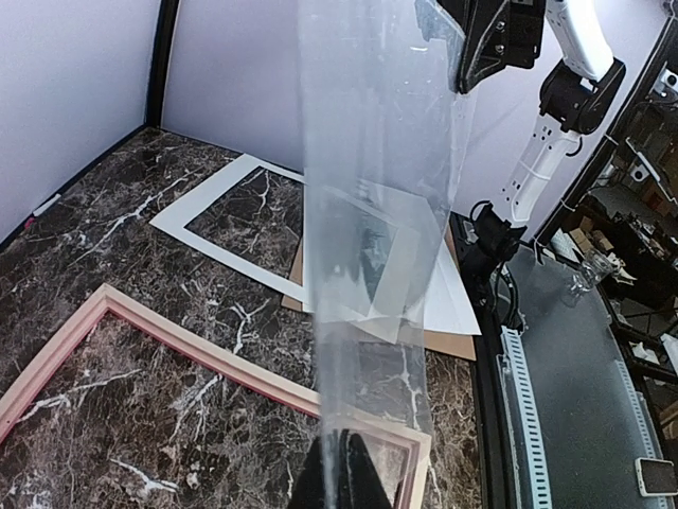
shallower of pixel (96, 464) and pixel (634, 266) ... Pixel (96, 464).
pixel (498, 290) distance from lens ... 65.9 centimetres.
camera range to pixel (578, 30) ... 29.5 centimetres.
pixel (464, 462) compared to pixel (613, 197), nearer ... Pixel (464, 462).
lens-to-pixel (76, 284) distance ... 38.7 centimetres.
